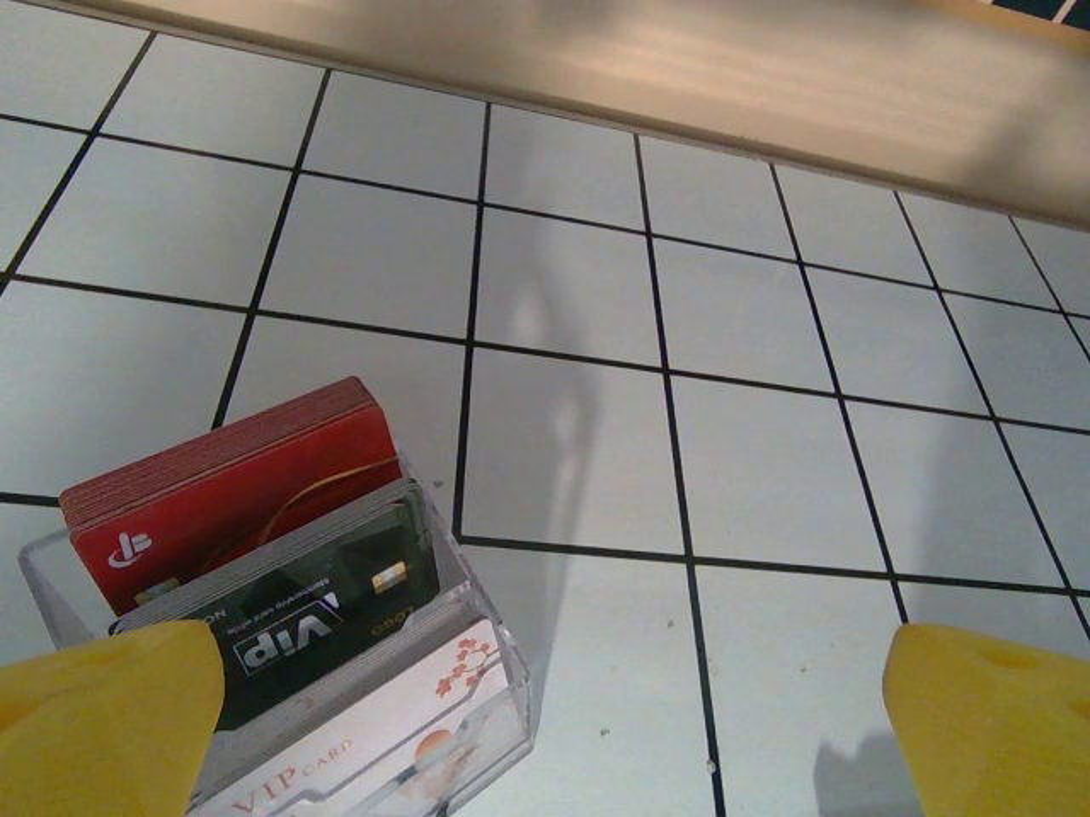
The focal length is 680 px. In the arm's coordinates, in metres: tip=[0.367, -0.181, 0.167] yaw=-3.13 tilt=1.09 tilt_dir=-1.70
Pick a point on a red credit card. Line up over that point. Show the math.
Red credit card: at (142, 552)
Spot straight below the gripper: (431, 777)
Gap right in the image ≈ -0.084 m
Gap up in the image ≈ 0.044 m
Image right, in the arm's axes = (cos(yaw), sin(yaw)) = (cos(-3.13), sin(-3.13)) = (-1.000, -0.012)
Image up, in the arm's axes = (-sin(yaw), cos(yaw)) = (0.012, -1.000)
Move = gap right × image right + gap up × image up = -0.084 × (-1.000, -0.012) + 0.044 × (0.012, -1.000) = (0.085, -0.043) m
Goal = tip + move = (0.367, -0.181) + (0.085, -0.043) = (0.452, -0.224) m
Length of the move = √(0.085² + (-0.043)²) = 0.095 m
Lined up before the move (within 0.02 m)? 0.095 ≥ 0.02, so no
